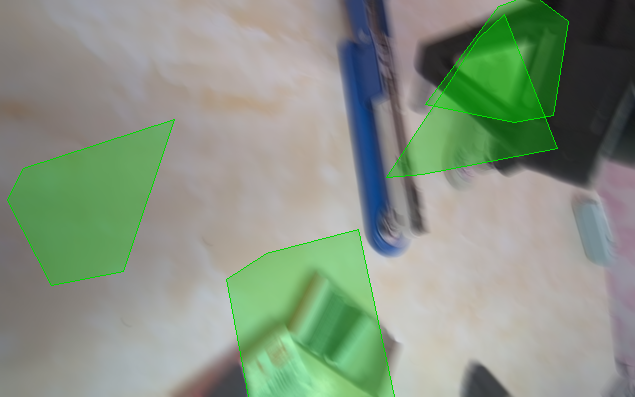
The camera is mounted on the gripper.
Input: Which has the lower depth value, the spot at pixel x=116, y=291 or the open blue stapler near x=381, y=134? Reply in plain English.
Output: It's the spot at pixel x=116, y=291.
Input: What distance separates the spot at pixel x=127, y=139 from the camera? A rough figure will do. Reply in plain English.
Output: The spot at pixel x=127, y=139 sits about 164 millimeters away.
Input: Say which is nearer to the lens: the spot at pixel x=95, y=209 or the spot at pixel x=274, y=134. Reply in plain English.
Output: The spot at pixel x=95, y=209, it seems.
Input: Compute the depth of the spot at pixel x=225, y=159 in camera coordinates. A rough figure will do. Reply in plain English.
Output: The camera is 187 millimeters from the spot at pixel x=225, y=159.
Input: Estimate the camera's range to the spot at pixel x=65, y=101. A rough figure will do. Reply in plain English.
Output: It's roughly 154 millimeters from the lens.
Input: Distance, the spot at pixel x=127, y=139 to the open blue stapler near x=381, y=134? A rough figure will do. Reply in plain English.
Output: The distance is about 152 millimeters.
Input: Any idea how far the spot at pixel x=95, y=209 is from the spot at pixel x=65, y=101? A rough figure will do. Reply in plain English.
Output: My estimate is 46 millimeters.
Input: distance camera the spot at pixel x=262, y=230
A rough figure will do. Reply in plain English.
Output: Around 194 millimeters.
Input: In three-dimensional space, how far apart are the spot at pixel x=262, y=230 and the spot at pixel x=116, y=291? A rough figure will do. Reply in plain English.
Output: Estimated: 73 millimeters.
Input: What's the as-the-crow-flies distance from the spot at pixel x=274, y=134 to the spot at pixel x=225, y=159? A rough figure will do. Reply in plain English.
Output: Straight line: 35 millimeters.
